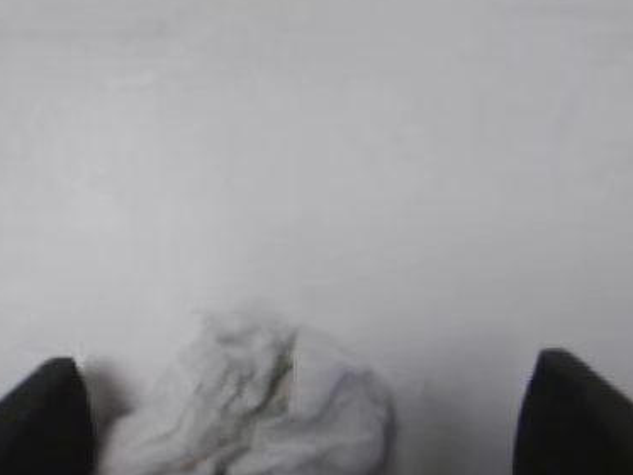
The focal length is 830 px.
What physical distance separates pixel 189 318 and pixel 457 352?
41 mm

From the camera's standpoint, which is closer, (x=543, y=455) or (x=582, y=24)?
(x=543, y=455)

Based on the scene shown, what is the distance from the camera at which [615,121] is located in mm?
131

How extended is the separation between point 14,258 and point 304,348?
0.045m

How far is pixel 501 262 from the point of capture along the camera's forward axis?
0.418 feet

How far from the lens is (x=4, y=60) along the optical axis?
12.7 cm

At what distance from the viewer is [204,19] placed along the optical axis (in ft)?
0.428

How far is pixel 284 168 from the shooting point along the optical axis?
5.02 inches

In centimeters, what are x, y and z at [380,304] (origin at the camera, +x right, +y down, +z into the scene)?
(1.0, 1.0, 12.5)

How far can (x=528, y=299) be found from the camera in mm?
127

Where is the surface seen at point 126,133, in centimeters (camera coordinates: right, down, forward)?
(-2.9, -1.6, 12.7)

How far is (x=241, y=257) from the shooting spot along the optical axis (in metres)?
0.125

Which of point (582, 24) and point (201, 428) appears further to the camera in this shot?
point (582, 24)

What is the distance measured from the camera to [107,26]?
129 mm

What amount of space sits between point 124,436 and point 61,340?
0.69 inches

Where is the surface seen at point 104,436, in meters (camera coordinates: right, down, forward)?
(-0.030, 0.029, 0.119)

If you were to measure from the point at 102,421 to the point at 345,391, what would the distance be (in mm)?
36

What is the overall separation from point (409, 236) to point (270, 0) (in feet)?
0.141

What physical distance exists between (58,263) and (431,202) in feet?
0.186

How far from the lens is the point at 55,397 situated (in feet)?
0.345
